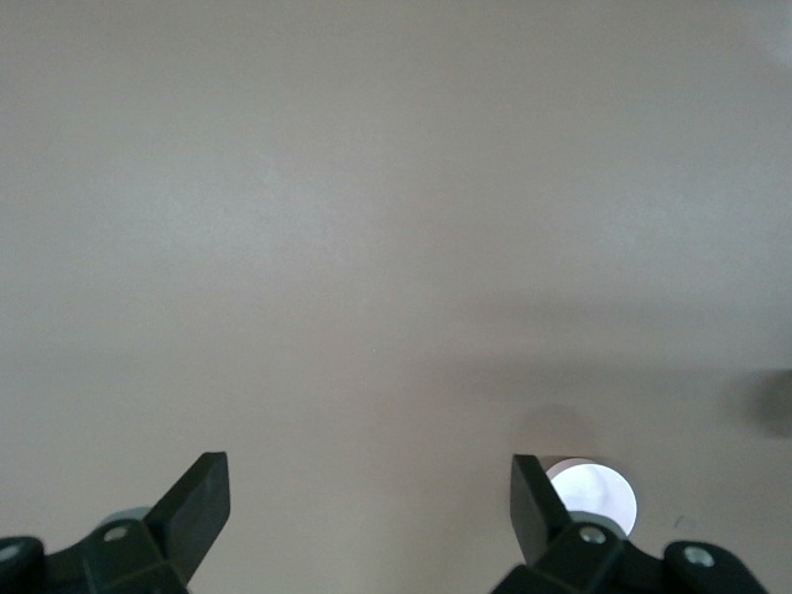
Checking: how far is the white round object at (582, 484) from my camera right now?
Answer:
605 millimeters
